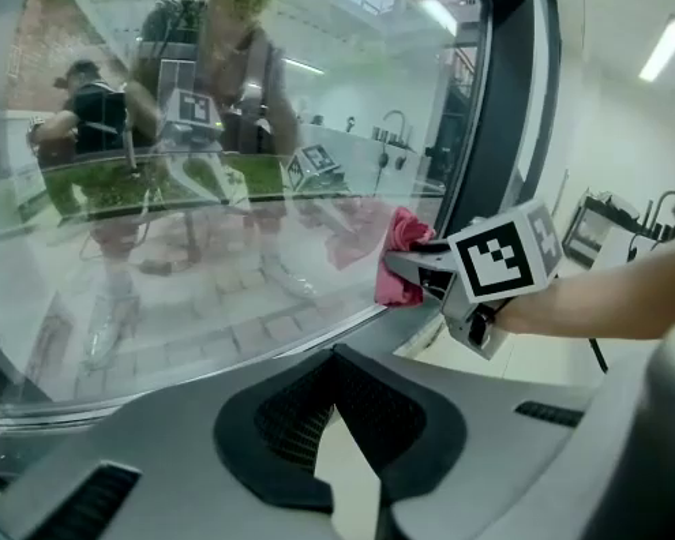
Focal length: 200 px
What's the range from the camera to the surface at (x=524, y=228)?
Roughly 115 mm.
Tell me by how much the surface at (x=446, y=236) is farther from the camera than the surface at (x=497, y=302).
The surface at (x=446, y=236) is 278 mm farther back.
Estimate the distance between the camera and the surface at (x=484, y=312).
It's 183 mm away.
camera to the surface at (x=501, y=274) distance pls
136 mm from the camera.
Say which is more distant from the camera: the surface at (x=371, y=412) or the surface at (x=482, y=318).
The surface at (x=482, y=318), I'd say.
Find the real distance, not the image one, between the surface at (x=497, y=302) and the surface at (x=482, y=318).
Best guess: 25 mm.
